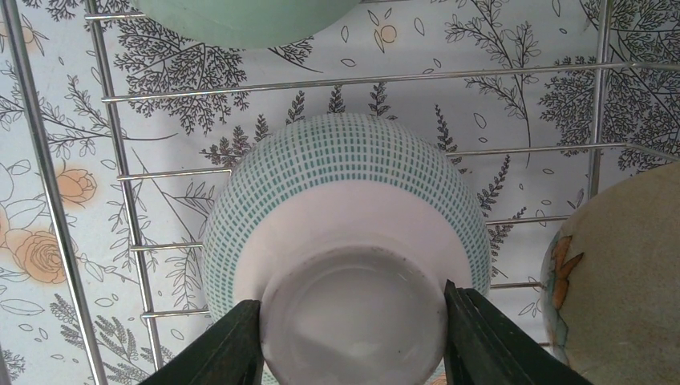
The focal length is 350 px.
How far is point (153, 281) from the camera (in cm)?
17.2
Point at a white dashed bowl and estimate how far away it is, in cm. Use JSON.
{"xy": [346, 200], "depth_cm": 9.7}
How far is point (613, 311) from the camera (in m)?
0.096
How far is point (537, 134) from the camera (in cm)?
16.5
